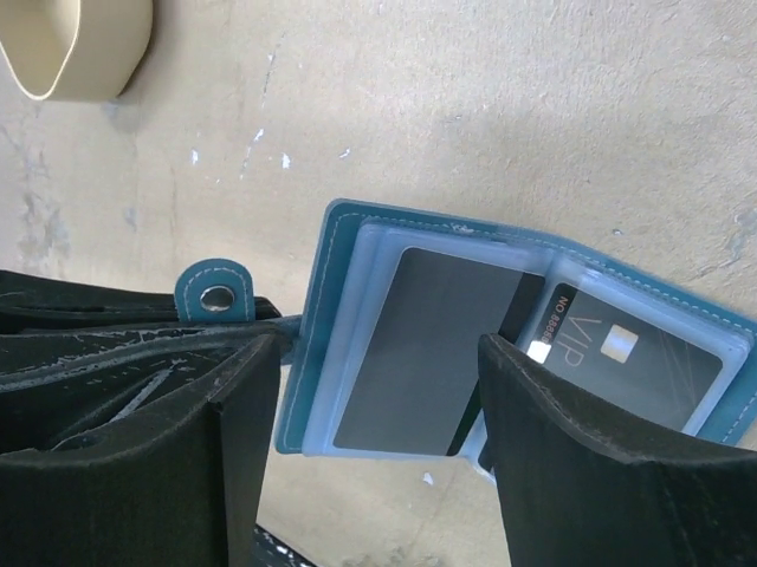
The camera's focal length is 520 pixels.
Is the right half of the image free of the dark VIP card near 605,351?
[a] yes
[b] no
[b] no

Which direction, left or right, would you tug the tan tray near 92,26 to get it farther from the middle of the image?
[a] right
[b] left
[b] left

